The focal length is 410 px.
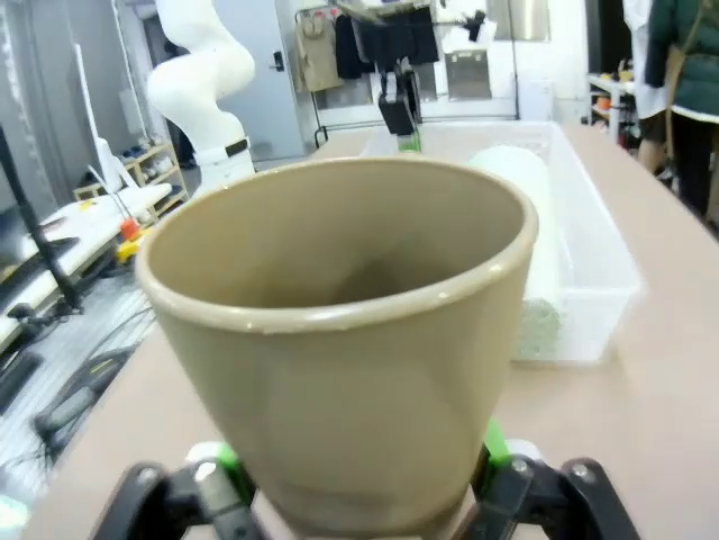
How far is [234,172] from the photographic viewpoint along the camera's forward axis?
0.76 metres

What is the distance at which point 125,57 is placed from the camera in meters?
2.63

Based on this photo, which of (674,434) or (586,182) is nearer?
(674,434)

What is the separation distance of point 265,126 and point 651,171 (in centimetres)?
325.7

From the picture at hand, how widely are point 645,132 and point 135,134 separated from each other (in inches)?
143.99

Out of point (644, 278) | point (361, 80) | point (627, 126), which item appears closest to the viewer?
point (644, 278)

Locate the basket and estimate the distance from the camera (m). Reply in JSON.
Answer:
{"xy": [584, 293], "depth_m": 0.206}

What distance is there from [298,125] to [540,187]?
3662mm

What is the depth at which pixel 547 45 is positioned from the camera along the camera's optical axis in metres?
3.05

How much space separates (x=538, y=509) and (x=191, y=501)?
8.5 centimetres

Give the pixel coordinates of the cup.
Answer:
(349, 326)

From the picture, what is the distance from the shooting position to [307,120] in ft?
12.26

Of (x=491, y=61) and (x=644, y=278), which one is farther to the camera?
(x=491, y=61)

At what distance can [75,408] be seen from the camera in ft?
1.39

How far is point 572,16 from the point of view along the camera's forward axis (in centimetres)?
282.6

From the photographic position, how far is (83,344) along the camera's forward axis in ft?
1.97

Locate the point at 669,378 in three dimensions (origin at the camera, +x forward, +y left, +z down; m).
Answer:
(0.221, -0.211, 0.063)

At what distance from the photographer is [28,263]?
0.78 meters

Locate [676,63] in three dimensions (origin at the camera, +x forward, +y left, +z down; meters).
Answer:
(1.101, -1.254, -0.889)
